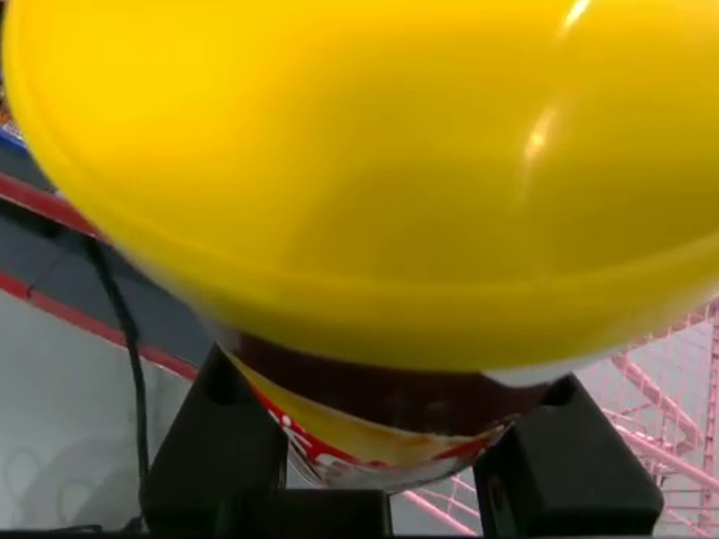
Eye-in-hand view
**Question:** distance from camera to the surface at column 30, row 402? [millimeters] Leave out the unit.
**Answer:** 1154

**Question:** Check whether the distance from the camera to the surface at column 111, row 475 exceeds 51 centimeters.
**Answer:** yes

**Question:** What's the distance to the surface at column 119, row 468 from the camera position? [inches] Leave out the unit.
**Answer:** 43.4

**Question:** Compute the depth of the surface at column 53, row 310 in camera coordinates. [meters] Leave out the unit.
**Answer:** 1.194

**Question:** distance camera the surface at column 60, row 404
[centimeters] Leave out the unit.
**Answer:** 115.7

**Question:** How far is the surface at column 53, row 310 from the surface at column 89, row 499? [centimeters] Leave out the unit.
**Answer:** 44.1

